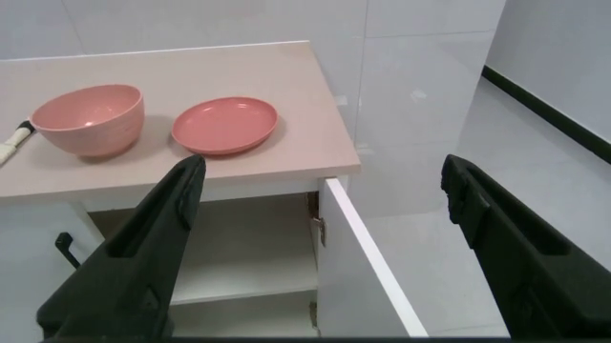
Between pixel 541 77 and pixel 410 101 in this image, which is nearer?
pixel 410 101

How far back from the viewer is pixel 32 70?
0.785m

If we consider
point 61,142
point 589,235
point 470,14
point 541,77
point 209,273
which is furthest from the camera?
point 541,77

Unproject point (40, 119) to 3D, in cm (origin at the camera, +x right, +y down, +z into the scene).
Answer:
(-37.7, -7.6, 44.5)

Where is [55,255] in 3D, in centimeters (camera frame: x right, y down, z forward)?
(-39.8, 13.6, 50.0)

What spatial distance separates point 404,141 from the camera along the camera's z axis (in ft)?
3.919

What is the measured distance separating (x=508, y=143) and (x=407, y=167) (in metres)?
0.747

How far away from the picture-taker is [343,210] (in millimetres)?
391

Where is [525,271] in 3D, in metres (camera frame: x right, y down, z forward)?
(0.054, 0.024, 0.075)

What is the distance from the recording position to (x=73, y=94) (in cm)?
48.8

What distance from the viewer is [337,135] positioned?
0.485 m

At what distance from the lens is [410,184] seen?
1.345 meters

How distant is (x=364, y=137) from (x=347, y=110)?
14.0cm

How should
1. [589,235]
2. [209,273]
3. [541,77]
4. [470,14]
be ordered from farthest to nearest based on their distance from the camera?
[541,77], [589,235], [470,14], [209,273]

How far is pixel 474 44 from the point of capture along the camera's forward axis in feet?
3.160

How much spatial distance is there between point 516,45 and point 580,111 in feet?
1.805

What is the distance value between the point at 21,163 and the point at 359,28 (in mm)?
836

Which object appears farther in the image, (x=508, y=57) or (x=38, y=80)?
(x=508, y=57)

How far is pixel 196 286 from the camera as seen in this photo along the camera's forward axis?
690 millimetres

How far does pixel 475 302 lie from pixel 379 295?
2.979ft

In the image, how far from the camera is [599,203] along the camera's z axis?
132.4 centimetres

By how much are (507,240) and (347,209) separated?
1.022 ft

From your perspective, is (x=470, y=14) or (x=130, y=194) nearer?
(x=130, y=194)
